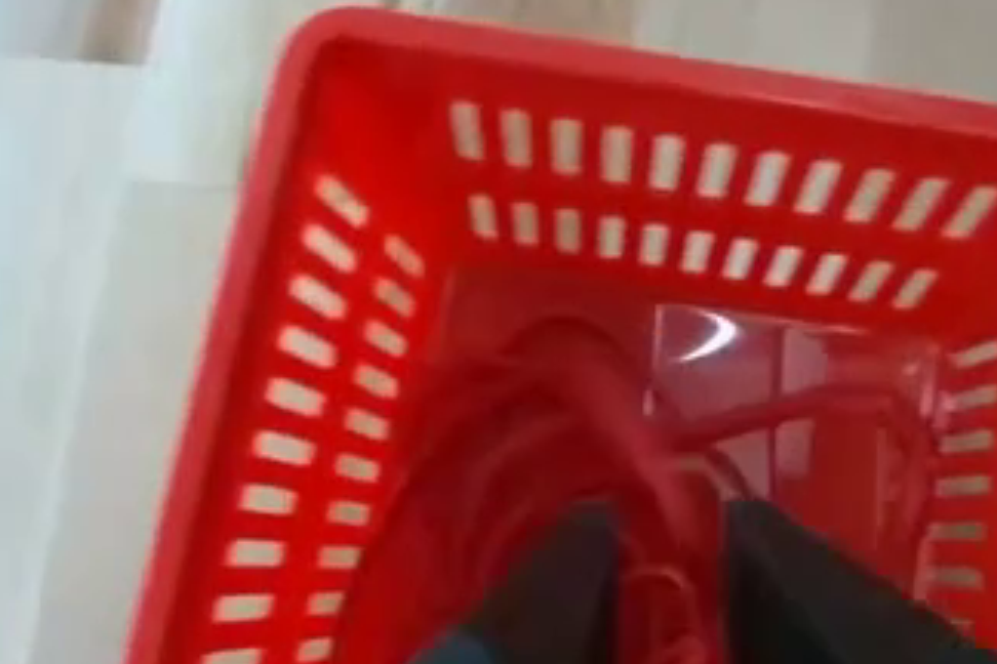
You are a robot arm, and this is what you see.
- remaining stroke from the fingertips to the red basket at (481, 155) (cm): 4.6
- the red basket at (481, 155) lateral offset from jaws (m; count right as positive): -0.025
